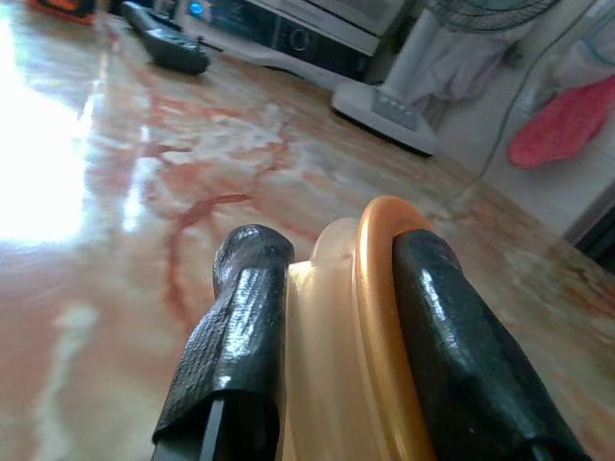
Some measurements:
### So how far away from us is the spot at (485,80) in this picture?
About 95.7 centimetres

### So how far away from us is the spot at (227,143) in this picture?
About 40.5 centimetres

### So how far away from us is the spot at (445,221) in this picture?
About 50.7 centimetres

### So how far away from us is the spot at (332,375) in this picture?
About 7.2 centimetres

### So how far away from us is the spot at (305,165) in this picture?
About 45.0 centimetres

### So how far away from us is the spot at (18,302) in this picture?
About 16.9 centimetres

